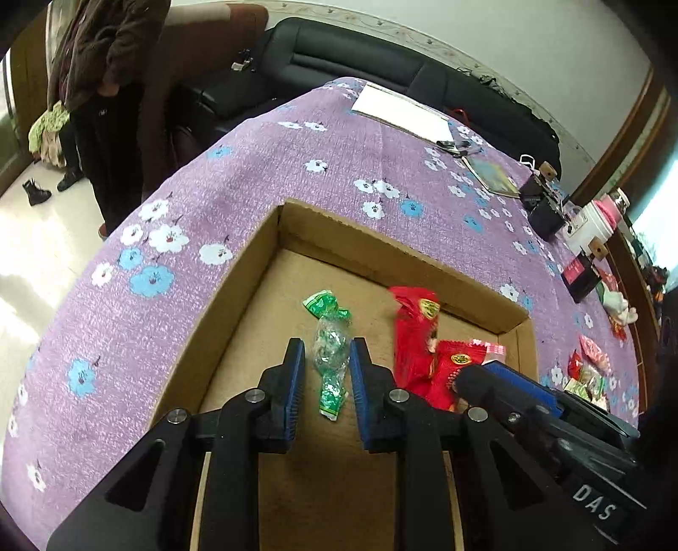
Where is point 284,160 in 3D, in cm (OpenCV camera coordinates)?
(-3.7, -10.5, 21.5)

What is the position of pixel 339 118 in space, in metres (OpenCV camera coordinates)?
(0.017, -0.208, 0.297)

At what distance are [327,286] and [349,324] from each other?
0.028 metres

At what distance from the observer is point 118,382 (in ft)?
0.308

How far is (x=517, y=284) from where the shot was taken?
0.221 metres

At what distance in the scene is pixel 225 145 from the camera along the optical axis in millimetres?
207

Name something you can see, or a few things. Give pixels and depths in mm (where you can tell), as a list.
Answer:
- red packets [418, 339]: 133 mm
- shallow cardboard box [373, 250]: 150 mm
- green-wrapped candy [328, 347]: 128 mm
- white jar [593, 229]

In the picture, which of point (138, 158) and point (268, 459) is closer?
point (268, 459)

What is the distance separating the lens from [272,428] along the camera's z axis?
6.6 centimetres

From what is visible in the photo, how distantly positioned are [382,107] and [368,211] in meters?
0.285

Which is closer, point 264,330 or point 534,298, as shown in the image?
point 264,330

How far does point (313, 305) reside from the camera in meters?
0.147

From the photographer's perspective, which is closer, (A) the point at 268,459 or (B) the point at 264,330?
(A) the point at 268,459

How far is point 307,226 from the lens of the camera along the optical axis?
5.91 inches

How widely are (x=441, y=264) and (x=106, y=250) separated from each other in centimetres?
21.7

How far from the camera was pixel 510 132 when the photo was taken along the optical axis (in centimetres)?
96.4

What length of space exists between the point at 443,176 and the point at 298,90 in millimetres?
1090

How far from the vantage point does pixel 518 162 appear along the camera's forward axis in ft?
1.470
